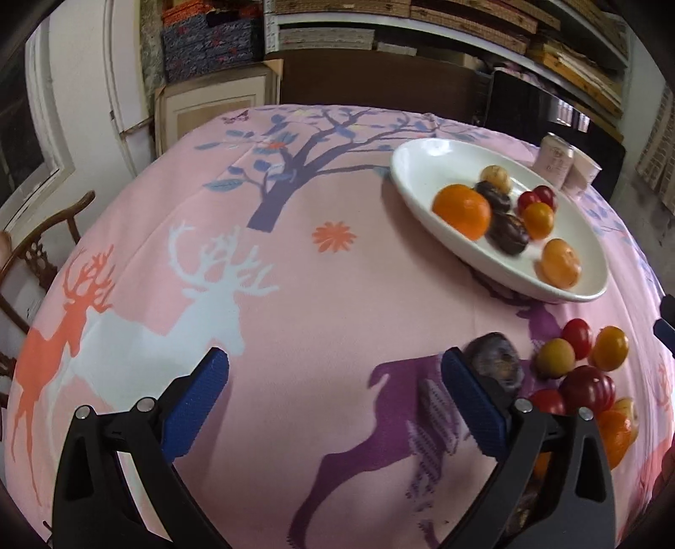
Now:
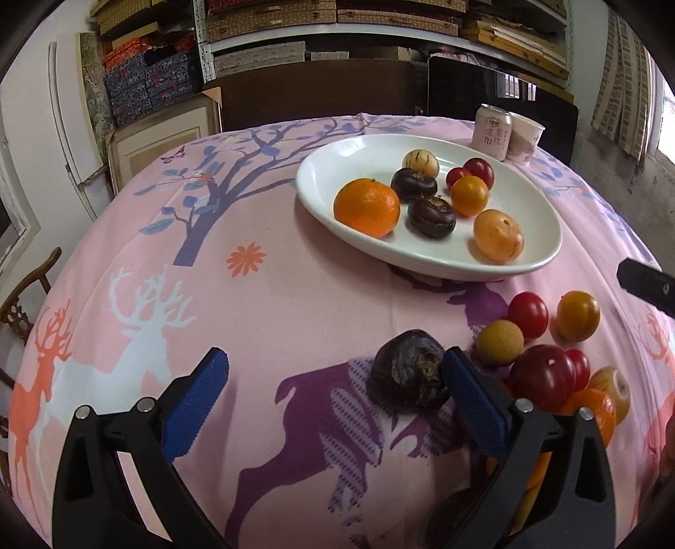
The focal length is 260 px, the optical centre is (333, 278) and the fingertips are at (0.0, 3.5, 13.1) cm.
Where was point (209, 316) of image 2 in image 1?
[293, 289]
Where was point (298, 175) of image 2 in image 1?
[394, 165]
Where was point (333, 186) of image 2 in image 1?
[421, 183]
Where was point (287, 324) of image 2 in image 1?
[380, 311]
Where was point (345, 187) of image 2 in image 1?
[446, 189]
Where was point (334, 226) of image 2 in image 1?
[434, 223]
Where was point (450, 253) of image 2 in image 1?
[525, 270]
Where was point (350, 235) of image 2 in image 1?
[450, 235]
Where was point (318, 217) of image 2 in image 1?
[416, 212]
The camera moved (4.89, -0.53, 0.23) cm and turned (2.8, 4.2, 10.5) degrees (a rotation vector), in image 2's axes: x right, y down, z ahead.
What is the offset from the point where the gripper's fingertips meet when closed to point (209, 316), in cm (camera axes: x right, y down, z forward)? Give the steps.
Match in image 1: (293, 289)
Lens distortion: too large to triangulate
Depth ≈ 15.9 cm
Right of the camera ≈ -8.3 cm
Down from the camera ≈ 2.6 cm
Offset = (right, down, depth) - fingertips = (-8.3, 2.6, 15.9) - (0.0, 3.5, 13.1) = (-8.3, -0.9, 2.8) cm
Is that point where the fingertips would close? no
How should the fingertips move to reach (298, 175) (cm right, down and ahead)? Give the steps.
Match in image 1: (394, 165)
Lens distortion: too large to triangulate
Depth ≈ 20.8 cm
Right of the camera ≈ -3.0 cm
Down from the camera ≈ -8.7 cm
Offset = (right, down, depth) - fingertips = (-3.0, -8.7, 20.8) - (0.0, 3.5, 13.1) = (-3.0, -12.2, 7.7) cm
Is that point where the fingertips would close? no
